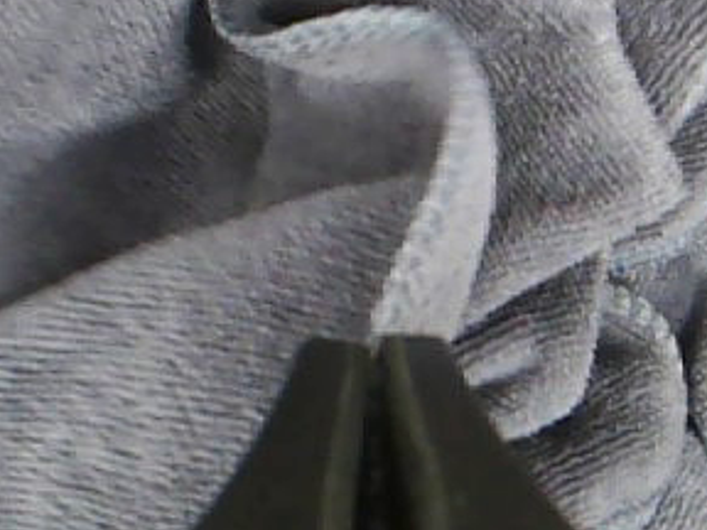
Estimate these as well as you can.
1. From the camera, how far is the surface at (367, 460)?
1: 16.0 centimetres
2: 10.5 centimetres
2: 10.5 centimetres
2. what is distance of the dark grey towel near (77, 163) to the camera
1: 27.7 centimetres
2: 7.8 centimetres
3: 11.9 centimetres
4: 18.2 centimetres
4: 18.2 centimetres
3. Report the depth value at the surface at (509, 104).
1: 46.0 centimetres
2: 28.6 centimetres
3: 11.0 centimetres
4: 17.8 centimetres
4: 17.8 centimetres
